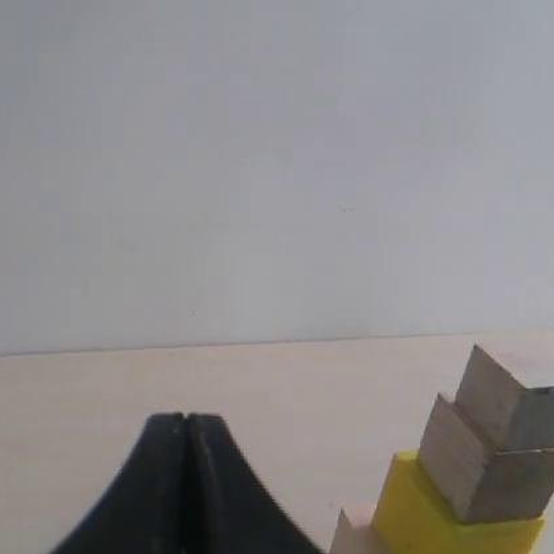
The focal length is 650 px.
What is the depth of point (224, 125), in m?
0.617
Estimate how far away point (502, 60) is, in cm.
65.8
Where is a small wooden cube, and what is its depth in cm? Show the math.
Pixel: (524, 398)
Opposite edges: (496, 446), (539, 352)
Size in pixels = √((539 - 496)² + (446 - 352)²) = 103 px
Actual size ≈ 5.2 cm
Depth = focal length × actual size / size in pixels = 650 × 5.2 / 103 = 32.8 cm
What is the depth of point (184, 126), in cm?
60.9
